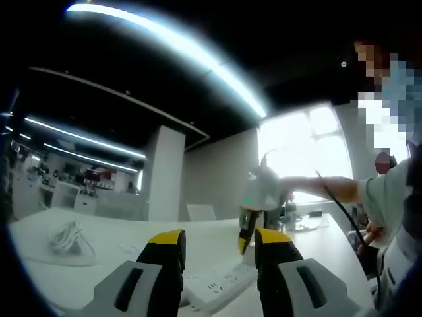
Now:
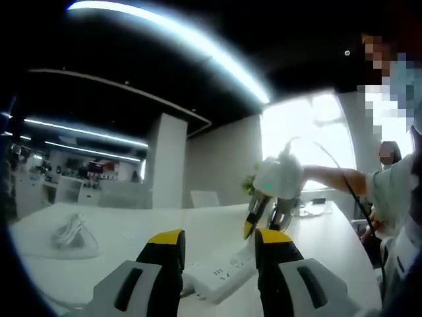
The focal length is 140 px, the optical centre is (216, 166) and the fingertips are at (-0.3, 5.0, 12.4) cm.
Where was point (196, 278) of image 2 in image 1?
[191, 291]
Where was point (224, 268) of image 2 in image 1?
[218, 282]
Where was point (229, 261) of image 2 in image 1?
[223, 275]
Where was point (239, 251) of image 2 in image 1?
[235, 267]
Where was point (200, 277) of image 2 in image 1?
[194, 290]
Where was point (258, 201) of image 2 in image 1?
[247, 217]
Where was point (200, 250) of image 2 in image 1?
[195, 264]
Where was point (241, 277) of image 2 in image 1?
[235, 291]
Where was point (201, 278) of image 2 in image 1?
[195, 291]
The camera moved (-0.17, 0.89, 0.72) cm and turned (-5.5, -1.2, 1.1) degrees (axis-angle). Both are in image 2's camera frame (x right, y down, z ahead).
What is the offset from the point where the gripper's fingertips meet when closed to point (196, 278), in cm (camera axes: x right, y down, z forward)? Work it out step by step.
Same point in image 1: (191, 291)
Lens distortion: too large to triangulate
Depth ≈ 15.4 cm
Right of the camera ≈ -2.9 cm
Down from the camera ≈ 16.2 cm
From the fingertips = (right, down, depth) - fingertips = (-2.9, 16.2, 15.4) - (-0.3, 5.0, 12.4) = (-2.6, 11.2, 3.0) cm
Between the fingers? no
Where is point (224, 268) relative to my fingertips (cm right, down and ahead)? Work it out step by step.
Same point in image 1: (218, 282)
Lens distortion: too large to triangulate
Depth ≈ 19.1 cm
Right of the camera ≈ 1.3 cm
Down from the camera ≈ 17.2 cm
From the fingertips = (right, down, depth) - fingertips = (1.3, 17.2, 19.1) - (-0.3, 5.0, 12.4) = (1.6, 12.2, 6.7) cm
Between the fingers? no
